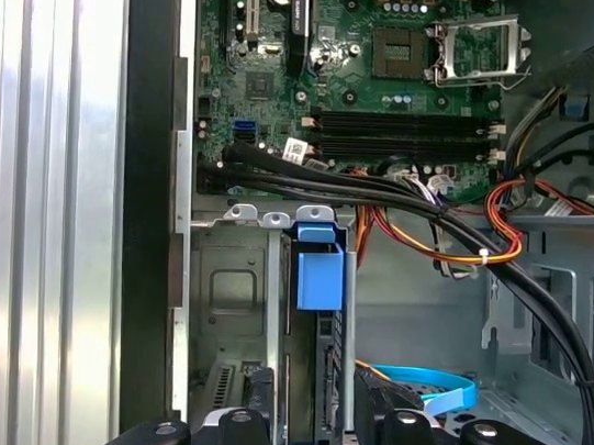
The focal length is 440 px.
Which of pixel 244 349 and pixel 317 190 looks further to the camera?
pixel 244 349

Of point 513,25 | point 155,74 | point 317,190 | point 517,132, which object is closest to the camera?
point 155,74

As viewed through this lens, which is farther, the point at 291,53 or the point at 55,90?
the point at 55,90

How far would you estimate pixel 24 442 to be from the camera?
0.345 meters

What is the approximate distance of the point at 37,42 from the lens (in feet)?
1.112

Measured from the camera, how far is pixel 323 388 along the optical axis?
0.207 meters

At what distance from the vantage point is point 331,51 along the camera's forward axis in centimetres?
34.2

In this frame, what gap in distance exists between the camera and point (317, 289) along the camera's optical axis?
0.201 meters

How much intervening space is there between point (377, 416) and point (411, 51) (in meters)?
0.307

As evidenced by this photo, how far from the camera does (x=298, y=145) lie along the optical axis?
270 mm

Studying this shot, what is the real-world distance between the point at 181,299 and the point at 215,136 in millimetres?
177

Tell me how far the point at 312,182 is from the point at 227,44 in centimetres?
14.4

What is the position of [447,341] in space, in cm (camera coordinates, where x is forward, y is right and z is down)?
(37.0, 12.7, 10.0)

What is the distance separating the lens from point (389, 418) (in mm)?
107

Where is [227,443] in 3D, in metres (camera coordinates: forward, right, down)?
(0.093, -0.015, 0.047)

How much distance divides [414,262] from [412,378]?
13.9 cm

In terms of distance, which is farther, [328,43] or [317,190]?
[328,43]

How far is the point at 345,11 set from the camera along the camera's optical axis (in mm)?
343

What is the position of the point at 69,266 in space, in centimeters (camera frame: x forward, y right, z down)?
(34.2, -18.1, 3.5)

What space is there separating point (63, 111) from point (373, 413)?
336 mm

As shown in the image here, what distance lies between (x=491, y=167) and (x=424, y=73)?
94mm

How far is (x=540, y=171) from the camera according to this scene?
1.199 feet

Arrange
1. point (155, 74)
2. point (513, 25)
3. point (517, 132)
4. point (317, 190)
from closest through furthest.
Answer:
point (155, 74)
point (317, 190)
point (513, 25)
point (517, 132)
